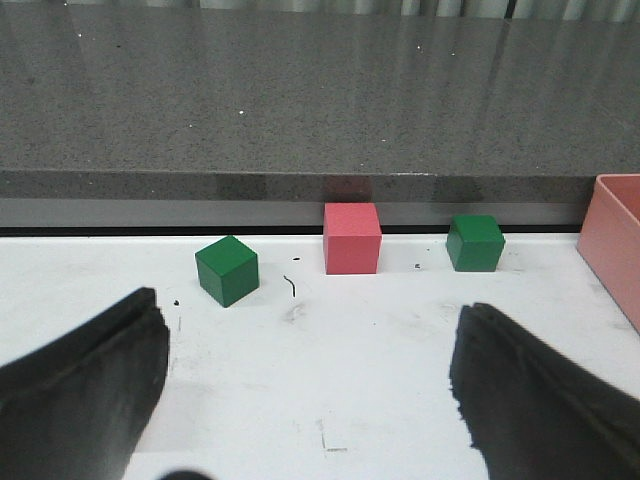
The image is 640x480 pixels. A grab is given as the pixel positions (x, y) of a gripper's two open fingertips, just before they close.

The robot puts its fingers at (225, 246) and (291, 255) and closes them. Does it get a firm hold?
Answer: No

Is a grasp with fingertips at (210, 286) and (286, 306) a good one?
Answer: No

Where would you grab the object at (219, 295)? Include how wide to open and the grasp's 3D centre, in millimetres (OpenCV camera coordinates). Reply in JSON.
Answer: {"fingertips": [[195, 265], [265, 271]], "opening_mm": 79, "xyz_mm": [-101, 57, 546]}

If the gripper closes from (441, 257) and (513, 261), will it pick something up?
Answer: Yes

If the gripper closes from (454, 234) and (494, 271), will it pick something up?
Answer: No

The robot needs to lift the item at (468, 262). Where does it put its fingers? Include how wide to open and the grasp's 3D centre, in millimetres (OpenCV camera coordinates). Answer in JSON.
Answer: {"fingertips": [[437, 250], [506, 243]], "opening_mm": 89, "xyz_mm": [182, 35, 590]}

